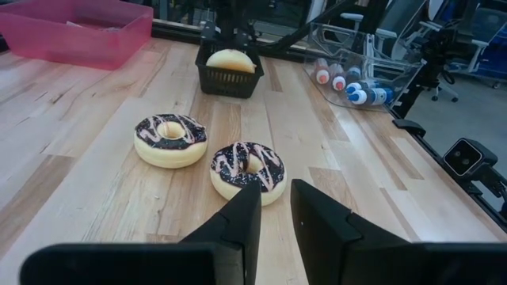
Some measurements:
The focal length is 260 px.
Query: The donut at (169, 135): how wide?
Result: 78 mm, roughly.
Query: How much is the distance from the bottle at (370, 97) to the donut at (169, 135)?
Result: approx 409 mm
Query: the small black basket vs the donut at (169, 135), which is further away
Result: The small black basket is further away.
